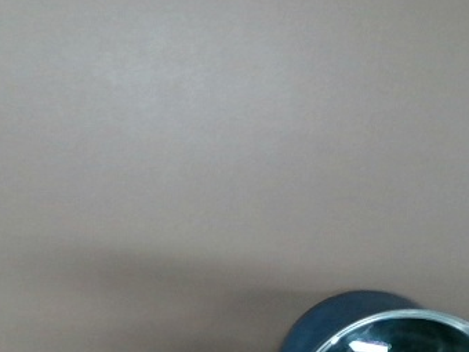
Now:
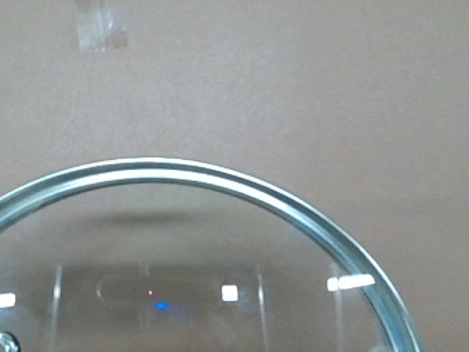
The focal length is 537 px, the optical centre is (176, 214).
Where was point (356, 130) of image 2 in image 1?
[79, 124]
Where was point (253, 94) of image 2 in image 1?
[21, 93]
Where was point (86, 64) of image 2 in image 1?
out of view
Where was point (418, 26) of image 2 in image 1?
[125, 69]
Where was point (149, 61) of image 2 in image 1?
out of view
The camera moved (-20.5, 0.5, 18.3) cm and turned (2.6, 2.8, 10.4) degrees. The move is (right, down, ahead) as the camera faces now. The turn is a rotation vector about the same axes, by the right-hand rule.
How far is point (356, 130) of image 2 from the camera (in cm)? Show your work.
Match in image 1: (79, 124)
Lens distortion: small
With the camera's turn undone = (79, 124) rotated by (-2.6, -2.8, -10.4) degrees = (40, 169)
Parallax in x = 40 - 356 = -316 px
Pixels from centre = 40 - 176 = -136 px
Depth = (focal length * move right - pixels from centre * move ahead) / parallax = (537 * (-20.5) - (-136) * 18.3) / (-316) = (-11008.5 - (-2488.8)) / (-316) = -8519.7 / (-316) = 27.0 cm
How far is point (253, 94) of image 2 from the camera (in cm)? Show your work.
Match in image 1: (21, 93)
Lens distortion: small
With the camera's turn undone = (21, 93) rotated by (-2.6, -2.8, -10.4) degrees = (-24, 149)
Parallax in x = -24 - 253 = -277 px
Pixels from centre = -24 - 176 = -200 px
Depth = (focal length * move right - pixels from centre * move ahead) / parallax = (537 * (-20.5) - (-200) * 18.3) / (-277) = (-11008.5 - (-3660)) / (-277) = -7348.5 / (-277) = 26.5 cm
